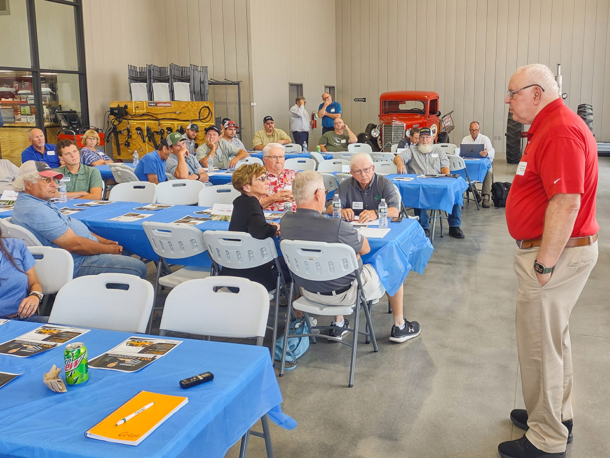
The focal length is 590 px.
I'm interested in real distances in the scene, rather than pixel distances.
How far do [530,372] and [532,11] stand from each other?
16.0 m

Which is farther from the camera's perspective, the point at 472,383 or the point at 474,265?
the point at 474,265

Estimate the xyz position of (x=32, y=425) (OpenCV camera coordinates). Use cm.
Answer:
(-74, 53, 160)

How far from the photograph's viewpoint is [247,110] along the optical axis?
13398 mm

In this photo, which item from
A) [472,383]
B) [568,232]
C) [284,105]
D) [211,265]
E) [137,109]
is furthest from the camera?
[284,105]

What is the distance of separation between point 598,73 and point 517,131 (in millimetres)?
4067

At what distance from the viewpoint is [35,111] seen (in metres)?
11.0

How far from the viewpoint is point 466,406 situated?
3.05 m

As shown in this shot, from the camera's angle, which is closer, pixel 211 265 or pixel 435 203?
pixel 211 265

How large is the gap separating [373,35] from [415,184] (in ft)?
40.7

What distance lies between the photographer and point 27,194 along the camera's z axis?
12.9 ft

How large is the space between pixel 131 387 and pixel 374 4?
56.2 feet

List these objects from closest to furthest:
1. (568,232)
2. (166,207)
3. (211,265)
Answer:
(568,232) → (211,265) → (166,207)

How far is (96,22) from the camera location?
39.3ft

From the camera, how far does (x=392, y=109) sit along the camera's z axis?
14648 millimetres

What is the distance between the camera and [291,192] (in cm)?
466

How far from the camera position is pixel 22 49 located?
10805 millimetres

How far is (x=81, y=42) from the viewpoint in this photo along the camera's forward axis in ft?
38.7

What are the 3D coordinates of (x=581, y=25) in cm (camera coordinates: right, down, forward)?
(738, -542, 1583)

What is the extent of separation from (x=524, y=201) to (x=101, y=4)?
11.8m

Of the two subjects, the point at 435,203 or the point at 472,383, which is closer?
the point at 472,383

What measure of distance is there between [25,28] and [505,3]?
12162mm

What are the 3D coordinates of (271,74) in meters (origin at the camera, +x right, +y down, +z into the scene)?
(-0.80, -3.62, 13.88)
